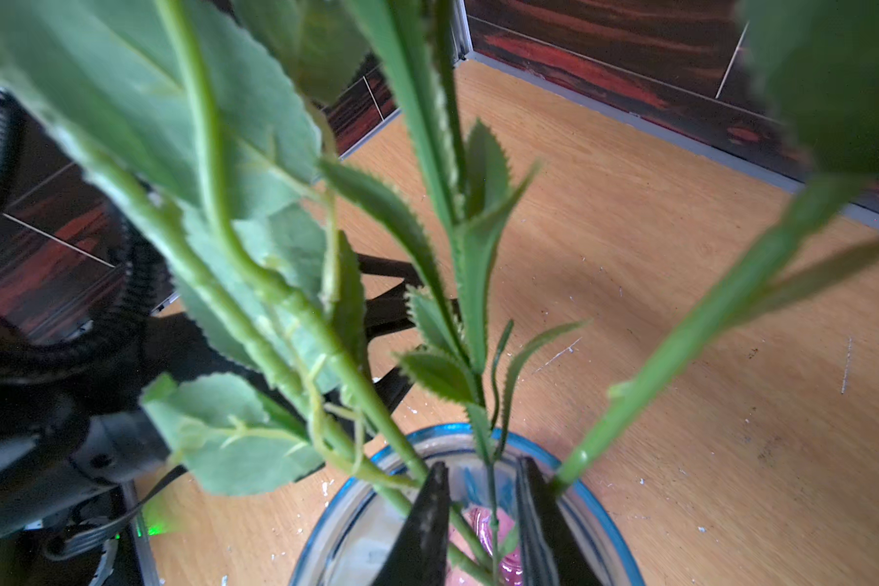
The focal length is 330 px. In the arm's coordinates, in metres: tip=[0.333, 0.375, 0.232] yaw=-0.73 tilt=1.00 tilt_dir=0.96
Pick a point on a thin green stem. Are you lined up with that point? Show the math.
Thin green stem: at (491, 487)
Spot straight below the gripper: (521, 490)
Error right in the image: about -0.001 m
Error up in the image: about -0.002 m
Image right, in the arm's axes = (cos(yaw), sin(yaw)) = (cos(-0.73), sin(-0.73)) = (0.745, -0.667)
Image up, in the arm's axes = (-sin(yaw), cos(yaw)) = (0.667, 0.745)
Move = error right * image right + error up * image up = -0.001 * (0.745, -0.667) + (-0.002) * (0.667, 0.745) = (-0.002, -0.001) m
Target = tip + move = (0.333, 0.375) + (-0.002, -0.001) = (0.331, 0.374) m
Distance to move = sqrt((-0.002)^2 + (-0.001)^2) = 0.002 m
Lined up (within 0.02 m)? 0.002 < 0.02, so yes
